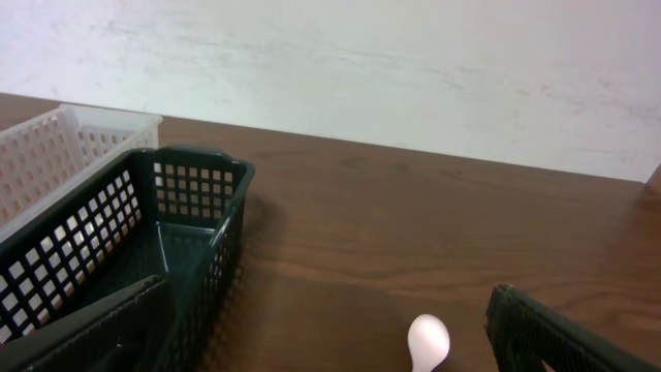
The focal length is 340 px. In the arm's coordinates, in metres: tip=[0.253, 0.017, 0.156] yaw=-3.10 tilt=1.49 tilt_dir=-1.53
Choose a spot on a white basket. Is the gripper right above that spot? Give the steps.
White basket: at (58, 148)
Going straight down, the gripper lands: below the image
Gap right in the image ≈ -0.300 m
Gap up in the image ≈ 0.277 m
Image right, in the arm's axes = (cos(yaw), sin(yaw)) = (cos(-3.10), sin(-3.10)) = (-0.999, -0.042)
Image up, in the arm's axes = (-sin(yaw), cos(yaw)) = (0.042, -0.999)
Move = gap right × image right + gap up × image up = -0.300 × (-0.999, -0.042) + 0.277 × (0.042, -0.999) = (0.311, -0.264) m
Target = tip + move = (0.253, 0.017) + (0.311, -0.264) = (0.564, -0.247) m
Distance to move = √(0.311² + (-0.264)²) = 0.408 m
Lined up (within 0.02 m)? 0.408 ≥ 0.02, so no
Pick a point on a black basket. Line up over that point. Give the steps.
Black basket: at (148, 221)
Going straight down, the gripper lands: below the image
Gap right in the image ≈ -0.181 m
Gap up in the image ≈ 0.217 m
Image right, in the arm's axes = (cos(yaw), sin(yaw)) = (cos(-3.10), sin(-3.10)) = (-0.999, -0.042)
Image up, in the arm's axes = (-sin(yaw), cos(yaw)) = (0.042, -0.999)
Move = gap right × image right + gap up × image up = -0.181 × (-0.999, -0.042) + 0.217 × (0.042, -0.999) = (0.190, -0.209) m
Target = tip + move = (0.253, 0.017) + (0.190, -0.209) = (0.443, -0.192) m
Distance to move = √(0.190² + (-0.209)²) = 0.282 m
Already lined up (within 0.02 m)? 0.282 ≥ 0.02, so no
